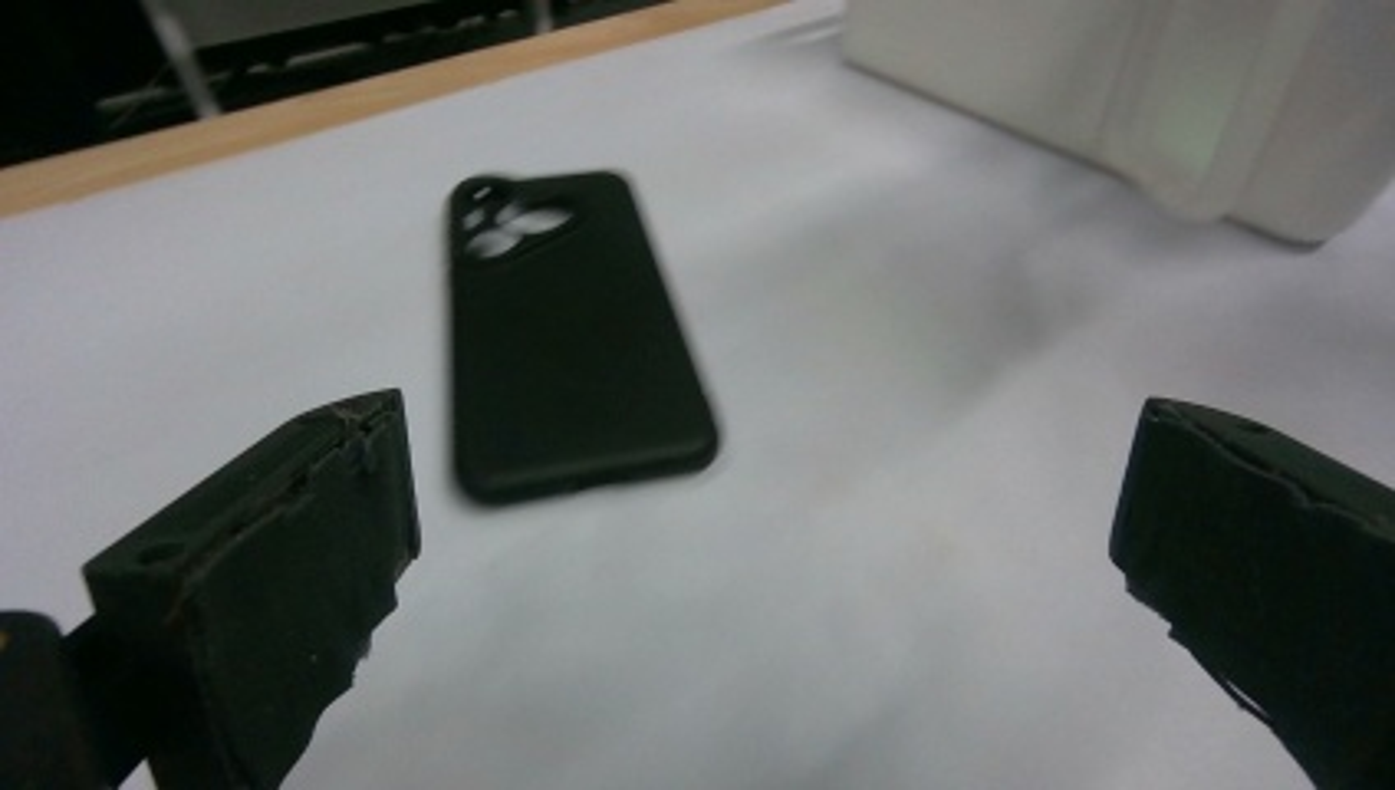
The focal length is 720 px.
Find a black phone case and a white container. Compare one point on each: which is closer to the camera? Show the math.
Black phone case: pixel (583, 413), depth ≈ 21.1 cm
White container: pixel (1222, 97), depth ≈ 28.7 cm
Compare the depths: 21.1 < 28.7
Answer: black phone case
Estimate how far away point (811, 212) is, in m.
0.309
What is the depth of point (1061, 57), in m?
0.326
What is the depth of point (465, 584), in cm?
18.3
